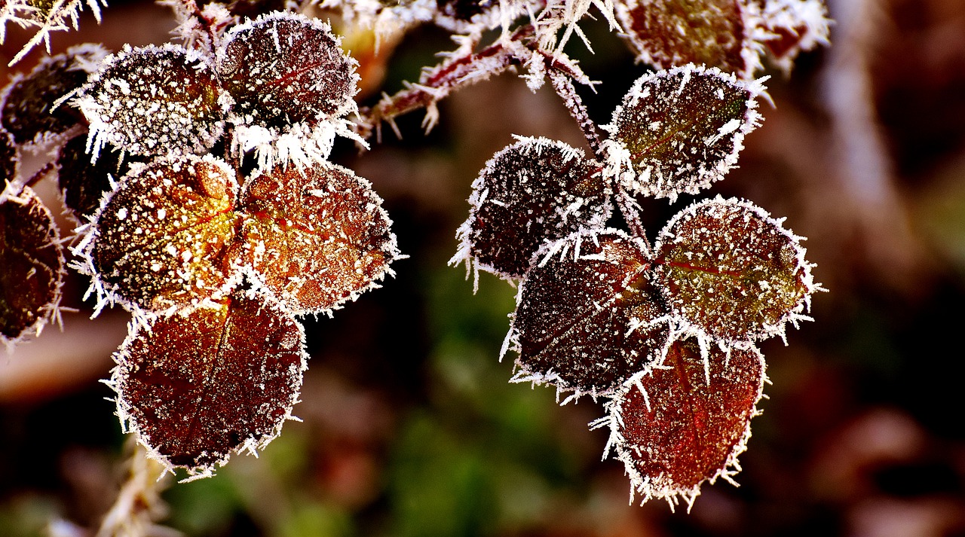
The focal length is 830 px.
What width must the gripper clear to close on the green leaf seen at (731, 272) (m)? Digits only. 0.017
